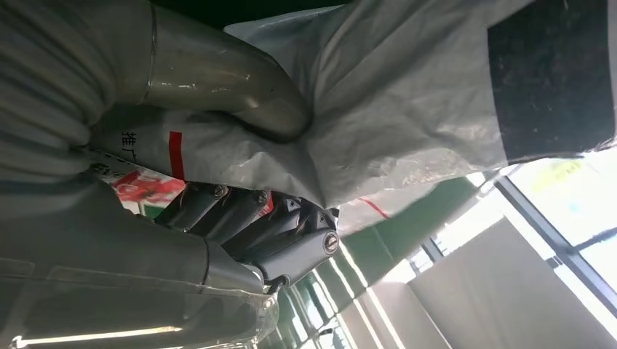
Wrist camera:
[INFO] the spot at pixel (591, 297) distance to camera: 244 cm.
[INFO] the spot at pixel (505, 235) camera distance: 258 cm.
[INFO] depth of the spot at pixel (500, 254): 261 cm.
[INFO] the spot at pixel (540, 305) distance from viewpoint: 238 cm.
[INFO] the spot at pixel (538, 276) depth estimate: 238 cm.
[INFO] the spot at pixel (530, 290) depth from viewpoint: 243 cm.
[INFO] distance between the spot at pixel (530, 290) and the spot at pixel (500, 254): 33 cm.
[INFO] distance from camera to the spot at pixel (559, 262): 257 cm.
